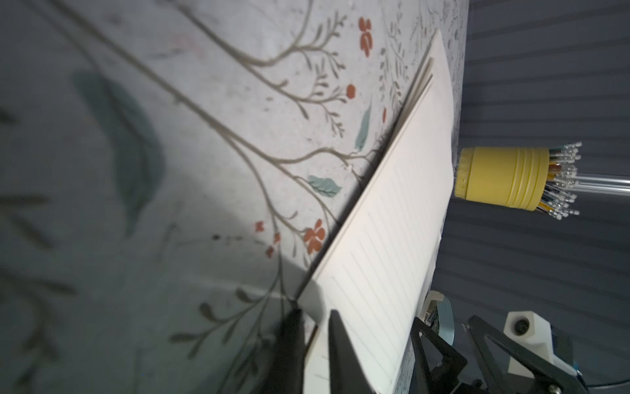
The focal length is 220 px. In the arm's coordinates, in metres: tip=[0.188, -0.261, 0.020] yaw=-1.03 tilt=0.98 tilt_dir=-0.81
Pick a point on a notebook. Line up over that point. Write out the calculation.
Notebook: pixel (370, 274)
Where the gripper would land: (309, 318)
Offset right in the picture ≈ 0.050 m
Offset up in the picture ≈ -0.003 m
Picture right, in the arm's axes = (cos(yaw), sin(yaw)) = (cos(-1.03), sin(-1.03)) = (0.515, -0.857)
Picture up, in the arm's axes = (-sin(yaw), cos(yaw)) = (0.857, 0.515)
Move = offset right × picture right + offset up × picture up = 0.050 × (0.515, -0.857) + (-0.003) × (0.857, 0.515) = (0.023, -0.044) m
Goal = tip + move = (0.188, -0.261) + (0.023, -0.044) = (0.211, -0.305) m
Length of the move = √(0.023² + (-0.044)²) = 0.050 m
Lined up before the move (within 0.02 m)? 0.050 ≥ 0.02, so no
